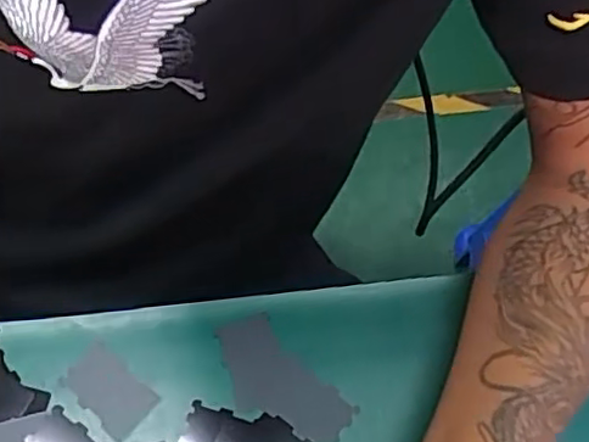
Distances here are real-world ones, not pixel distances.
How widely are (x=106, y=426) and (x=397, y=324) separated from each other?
0.174 metres

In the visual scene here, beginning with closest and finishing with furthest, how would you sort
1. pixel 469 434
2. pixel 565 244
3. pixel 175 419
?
pixel 469 434
pixel 565 244
pixel 175 419

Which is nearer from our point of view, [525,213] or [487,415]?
[487,415]

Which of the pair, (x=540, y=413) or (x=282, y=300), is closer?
(x=540, y=413)

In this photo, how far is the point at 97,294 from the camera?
1.771 feet

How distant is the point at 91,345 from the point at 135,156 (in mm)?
118

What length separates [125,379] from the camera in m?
0.411

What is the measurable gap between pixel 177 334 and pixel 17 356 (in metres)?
0.093

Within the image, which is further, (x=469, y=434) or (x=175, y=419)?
(x=175, y=419)

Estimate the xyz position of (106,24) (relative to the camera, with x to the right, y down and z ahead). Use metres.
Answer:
(-0.071, -0.074, 0.273)

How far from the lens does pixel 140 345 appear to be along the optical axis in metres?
0.420

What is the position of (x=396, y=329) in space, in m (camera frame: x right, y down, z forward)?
(0.057, 0.062, 0.418)

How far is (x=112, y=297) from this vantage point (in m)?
0.550

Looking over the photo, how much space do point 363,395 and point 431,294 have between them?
0.069 metres

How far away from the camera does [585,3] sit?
0.303m

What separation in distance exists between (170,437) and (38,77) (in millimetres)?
208

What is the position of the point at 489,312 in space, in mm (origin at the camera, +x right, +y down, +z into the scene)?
(97, 46, 371)

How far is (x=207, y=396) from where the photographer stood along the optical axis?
1.340 ft

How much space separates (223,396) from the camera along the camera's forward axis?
16.09 inches

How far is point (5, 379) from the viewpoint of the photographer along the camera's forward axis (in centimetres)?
40.8

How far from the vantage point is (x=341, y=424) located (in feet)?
1.321

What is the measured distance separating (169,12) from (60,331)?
0.727 feet

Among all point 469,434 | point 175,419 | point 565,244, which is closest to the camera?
point 469,434
